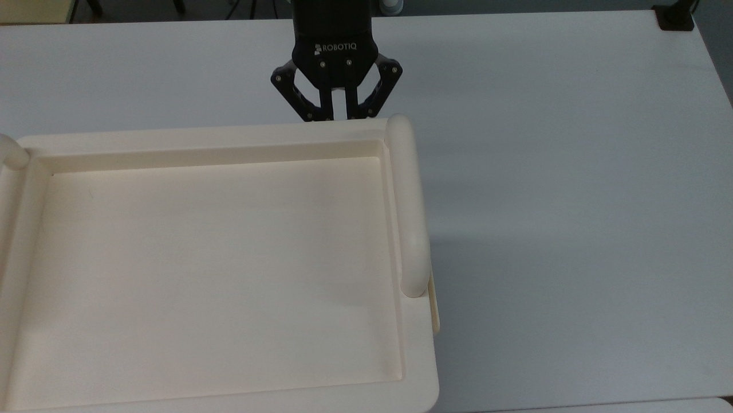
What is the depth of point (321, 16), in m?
0.451
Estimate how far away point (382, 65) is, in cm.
50.4
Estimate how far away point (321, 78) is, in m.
0.494
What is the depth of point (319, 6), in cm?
44.8
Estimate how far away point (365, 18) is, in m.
0.467
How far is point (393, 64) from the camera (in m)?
0.497
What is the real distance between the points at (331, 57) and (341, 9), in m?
0.052
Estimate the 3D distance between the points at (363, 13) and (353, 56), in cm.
4.3
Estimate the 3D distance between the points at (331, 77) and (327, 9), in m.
0.069
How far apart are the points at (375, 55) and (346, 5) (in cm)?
6.0
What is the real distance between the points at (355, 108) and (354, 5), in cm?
10.0
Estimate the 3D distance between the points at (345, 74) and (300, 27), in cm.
6.0
